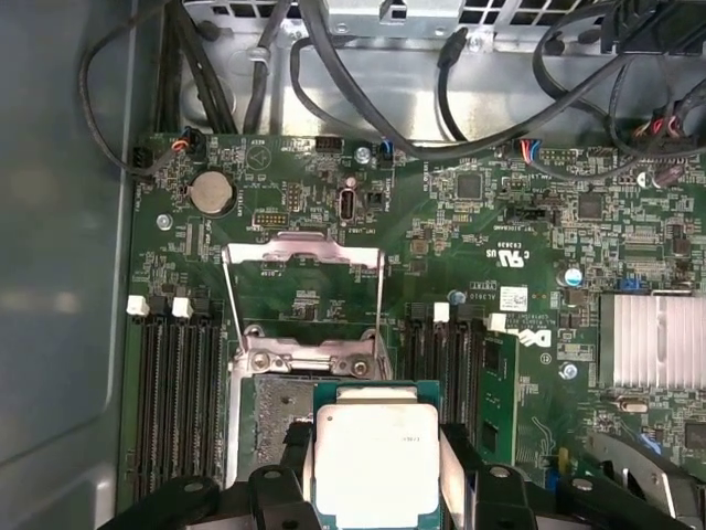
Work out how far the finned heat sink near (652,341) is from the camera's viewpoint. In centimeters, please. Estimated at 19.2 cm.
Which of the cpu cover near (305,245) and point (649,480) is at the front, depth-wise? Point (649,480) is the nearer one.
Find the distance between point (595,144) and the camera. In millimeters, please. 221 mm.
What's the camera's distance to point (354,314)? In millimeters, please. It's 208 mm away.
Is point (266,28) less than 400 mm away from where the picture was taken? yes
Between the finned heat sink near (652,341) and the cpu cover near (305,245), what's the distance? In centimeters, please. Close to 16.2 cm.
